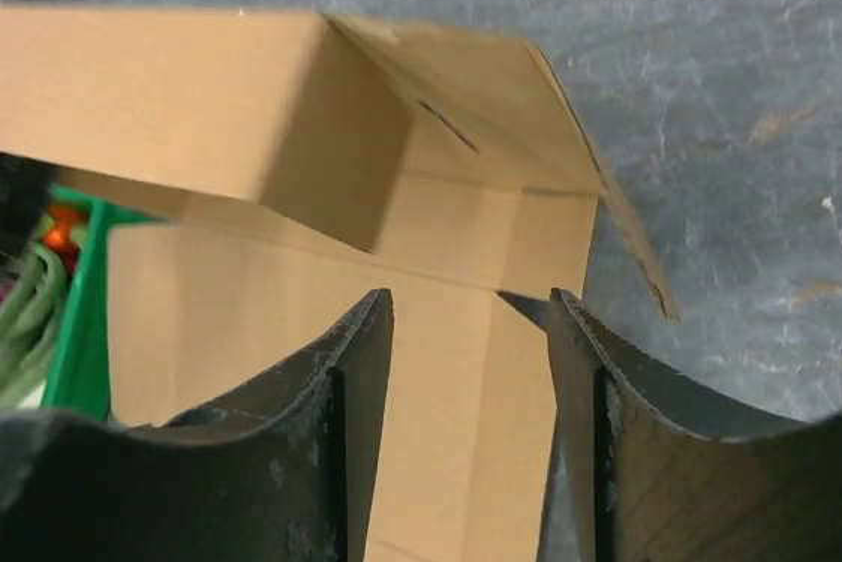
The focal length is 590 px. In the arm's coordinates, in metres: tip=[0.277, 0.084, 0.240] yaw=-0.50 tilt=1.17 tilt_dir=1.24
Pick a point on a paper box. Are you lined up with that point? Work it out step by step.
Paper box: pixel (226, 96)
Going straight down, the gripper lands at: (609, 347)
Offset right in the picture ≈ -0.083 m
Offset up in the picture ≈ 0.072 m
Picture right, in the arm's axes = (cos(yaw), sin(yaw)) = (cos(-0.50), sin(-0.50)) = (0.878, -0.479)
Picture up, in the arm's axes = (-sin(yaw), cos(yaw)) = (0.479, 0.878)
Move = offset right × picture right + offset up × picture up = -0.083 × (0.878, -0.479) + 0.072 × (0.479, 0.878) = (-0.038, 0.103) m
Target = tip + move = (0.277, 0.084) + (-0.038, 0.103) = (0.239, 0.187) m
Distance to move = √((-0.038)² + 0.103²) = 0.110 m
Lined up (within 0.02 m)? 0.110 ≥ 0.02, so no
